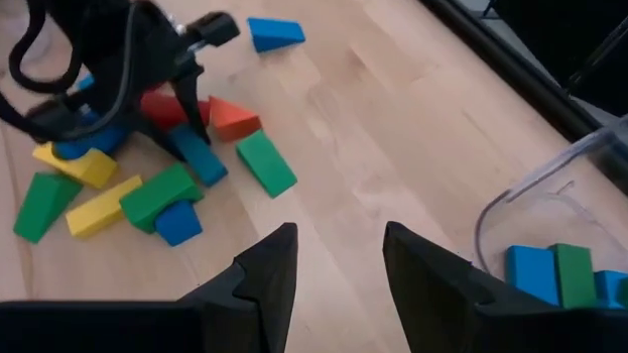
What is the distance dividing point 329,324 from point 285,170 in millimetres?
136

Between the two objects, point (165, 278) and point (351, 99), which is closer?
point (165, 278)

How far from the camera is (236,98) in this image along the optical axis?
0.35m

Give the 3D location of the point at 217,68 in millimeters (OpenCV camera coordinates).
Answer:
(-111, -124, 375)

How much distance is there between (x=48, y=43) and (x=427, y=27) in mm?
468

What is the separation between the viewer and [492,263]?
26.6 cm

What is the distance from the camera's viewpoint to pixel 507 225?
278mm

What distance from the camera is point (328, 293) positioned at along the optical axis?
0.27 m

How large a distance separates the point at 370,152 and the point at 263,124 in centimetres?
11.3

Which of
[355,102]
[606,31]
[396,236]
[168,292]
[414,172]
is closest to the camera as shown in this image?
[396,236]

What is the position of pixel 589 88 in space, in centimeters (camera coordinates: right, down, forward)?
(103.5, -33.2, 121.4)

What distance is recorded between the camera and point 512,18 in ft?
4.68

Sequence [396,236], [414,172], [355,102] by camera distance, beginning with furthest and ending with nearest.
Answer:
[355,102]
[414,172]
[396,236]

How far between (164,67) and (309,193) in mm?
155

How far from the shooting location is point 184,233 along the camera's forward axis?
0.28 m

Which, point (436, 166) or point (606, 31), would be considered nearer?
point (436, 166)

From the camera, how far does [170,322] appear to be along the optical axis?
1.36 inches

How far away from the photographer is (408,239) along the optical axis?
90 mm

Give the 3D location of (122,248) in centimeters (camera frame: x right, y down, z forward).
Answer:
(-17.1, 6.4, 29.1)

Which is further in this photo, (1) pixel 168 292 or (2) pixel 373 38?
(2) pixel 373 38

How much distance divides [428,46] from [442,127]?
107 millimetres

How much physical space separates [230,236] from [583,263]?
282 mm

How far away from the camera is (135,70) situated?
220 millimetres
